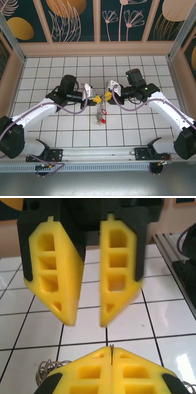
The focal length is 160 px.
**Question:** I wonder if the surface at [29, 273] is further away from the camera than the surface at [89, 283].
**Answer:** No

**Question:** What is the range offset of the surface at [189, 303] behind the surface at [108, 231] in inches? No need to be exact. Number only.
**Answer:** 11

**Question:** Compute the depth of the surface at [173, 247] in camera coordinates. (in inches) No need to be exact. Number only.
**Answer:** 22

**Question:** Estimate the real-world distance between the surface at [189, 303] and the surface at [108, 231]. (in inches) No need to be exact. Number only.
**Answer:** 14

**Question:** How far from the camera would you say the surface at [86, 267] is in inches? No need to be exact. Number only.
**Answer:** 21

